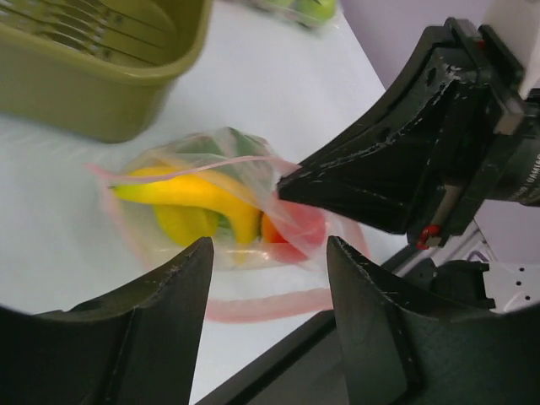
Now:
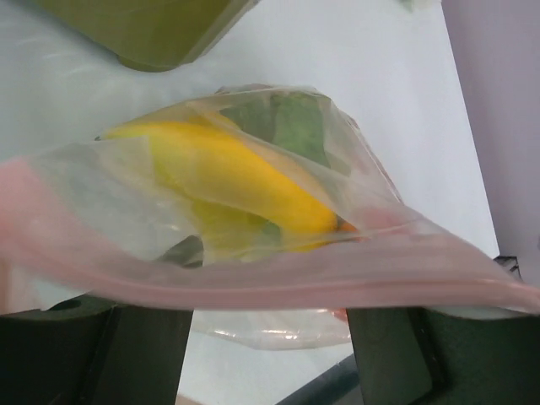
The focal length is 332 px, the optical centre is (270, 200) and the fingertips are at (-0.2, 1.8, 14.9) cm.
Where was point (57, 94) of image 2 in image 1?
[67, 172]
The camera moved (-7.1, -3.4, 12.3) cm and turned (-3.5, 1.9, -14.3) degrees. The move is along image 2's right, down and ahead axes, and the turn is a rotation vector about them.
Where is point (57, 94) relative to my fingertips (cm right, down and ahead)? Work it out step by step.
In image 1: (67, 172)
Lens distortion: small
Corrected for the turn = (67, 172) rotated by (3.5, -1.9, 14.3) degrees = (65, 98)
Shift in x = 65 − 57 = 8 px, too small to triangulate
Depth by eye ≈ 23.6 cm
Right of the camera = (x − centre x) × depth / focal length = (57 − 270) × 23.6 / 332 = -15.1 cm
Down from the camera = (y − centre y) × depth / focal length = (94 − 200) × 23.6 / 332 = -7.5 cm
Offset = (right, down, depth) − fingertips = (-15.1, -7.5, 23.6) − (-0.2, 1.8, 14.9) = (-14.9, -9.3, 8.7) cm
Would closing now pinch that exact spot? no
